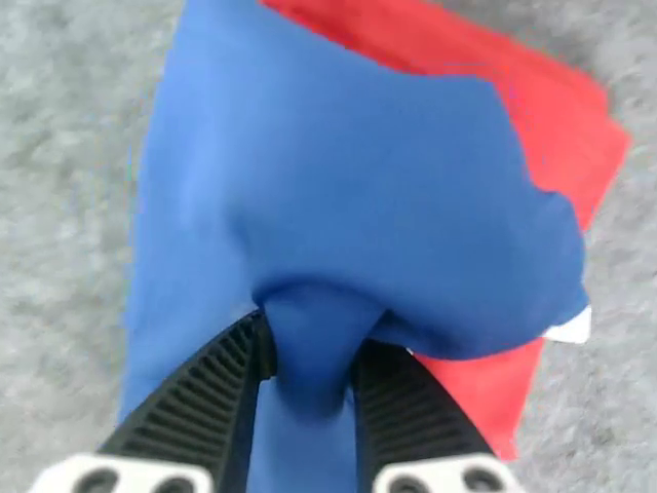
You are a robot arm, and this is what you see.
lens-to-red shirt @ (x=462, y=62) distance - 20.2 centimetres
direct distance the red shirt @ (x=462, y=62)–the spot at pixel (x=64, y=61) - 17.1 centimetres
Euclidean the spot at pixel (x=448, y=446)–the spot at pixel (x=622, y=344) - 20.7 centimetres
